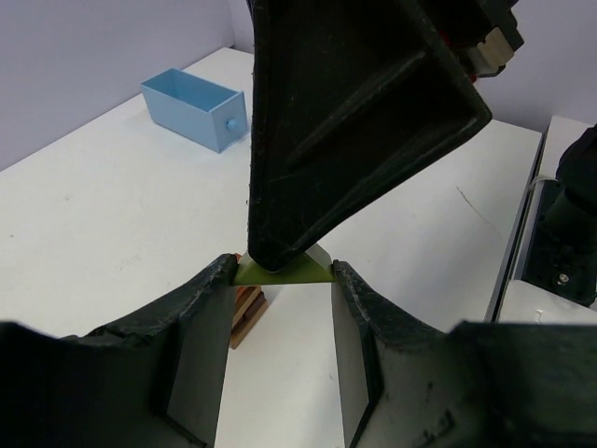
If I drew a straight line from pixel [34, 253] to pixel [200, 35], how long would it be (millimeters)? About 572 millimeters
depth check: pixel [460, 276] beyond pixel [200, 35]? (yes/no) No
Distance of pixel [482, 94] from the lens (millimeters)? About 666 millimeters
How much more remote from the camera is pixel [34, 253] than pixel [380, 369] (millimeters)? About 391 millimeters
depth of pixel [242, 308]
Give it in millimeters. About 353 millimeters
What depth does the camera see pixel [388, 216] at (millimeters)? About 490 millimeters
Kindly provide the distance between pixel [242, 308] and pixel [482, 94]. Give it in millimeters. About 595 millimeters
